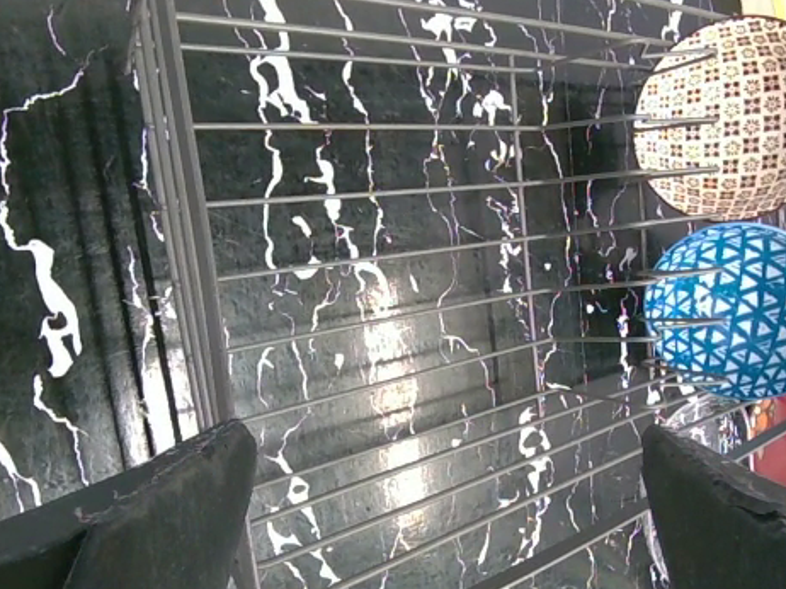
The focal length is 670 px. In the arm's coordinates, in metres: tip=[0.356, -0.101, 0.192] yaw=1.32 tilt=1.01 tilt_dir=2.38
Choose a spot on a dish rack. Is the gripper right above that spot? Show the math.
Dish rack: pixel (528, 380)
Spot straight below the gripper: (200, 379)
Offset right in the picture ≈ 0.199 m
Offset up in the picture ≈ -0.008 m
Picture right, in the arm's axes = (cos(yaw), sin(yaw)) = (cos(1.32), sin(1.32)) = (0.248, 0.969)
Picture up, in the arm's axes = (-sin(yaw), cos(yaw)) = (-0.969, 0.248)
Move = offset right × picture right + offset up × picture up = 0.199 × (0.248, 0.969) + (-0.008) × (-0.969, 0.248) = (0.057, 0.191) m
New position = tip + move = (0.356, -0.101) + (0.057, 0.191) = (0.413, 0.090) m
Length of the move = √(0.057² + 0.191²) = 0.199 m
Lined up (within 0.02 m)? 0.199 ≥ 0.02, so no
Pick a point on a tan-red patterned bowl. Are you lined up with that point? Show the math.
Tan-red patterned bowl: pixel (769, 82)
Spot straight below the gripper: (200, 379)
Offset right in the picture ≈ 0.285 m
Offset up in the picture ≈ 0.168 m
Picture right, in the arm's axes = (cos(yaw), sin(yaw)) = (cos(1.32), sin(1.32)) = (0.248, 0.969)
Picture up, in the arm's axes = (-sin(yaw), cos(yaw)) = (-0.969, 0.248)
Move = offset right × picture right + offset up × picture up = 0.285 × (0.248, 0.969) + 0.168 × (-0.969, 0.248) = (-0.092, 0.318) m
New position = tip + move = (0.356, -0.101) + (-0.092, 0.318) = (0.264, 0.217) m
Length of the move = √((-0.092)² + 0.318²) = 0.331 m
Lined up (within 0.02 m)? 0.331 ≥ 0.02, so no
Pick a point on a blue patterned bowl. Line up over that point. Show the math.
Blue patterned bowl: pixel (773, 293)
Spot straight below the gripper: (200, 379)
Offset right in the picture ≈ 0.299 m
Offset up in the picture ≈ 0.048 m
Picture right, in the arm's axes = (cos(yaw), sin(yaw)) = (cos(1.32), sin(1.32)) = (0.248, 0.969)
Picture up, in the arm's axes = (-sin(yaw), cos(yaw)) = (-0.969, 0.248)
Move = offset right × picture right + offset up × picture up = 0.299 × (0.248, 0.969) + 0.048 × (-0.969, 0.248) = (0.028, 0.302) m
New position = tip + move = (0.356, -0.101) + (0.028, 0.302) = (0.384, 0.201) m
Length of the move = √(0.028² + 0.302²) = 0.303 m
Lined up before moving (within 0.02 m)? 0.303 ≥ 0.02, so no
